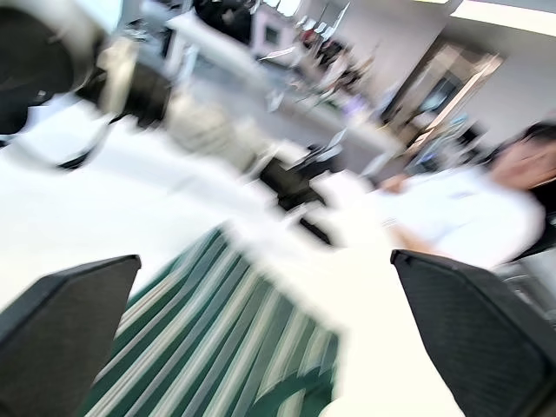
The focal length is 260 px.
What distance is the point at [310, 315] from the camera at? Use centimeters.
35.2 cm.
What distance is the striped shirt at [217, 347] from the camera at? Use centimeters.
26.8 cm.
What distance is the point at [239, 359] from the camera at? Use centimeters.
26.9 cm.
What distance is the point at [239, 388] from the camera at? Use centimeters.
25.0 cm.
What distance is the point at [248, 157] from the camera at? Use centimeters.
32.4 cm.
What distance is the point at [460, 270] from the camera at? Use centimeters.
6.8 cm.
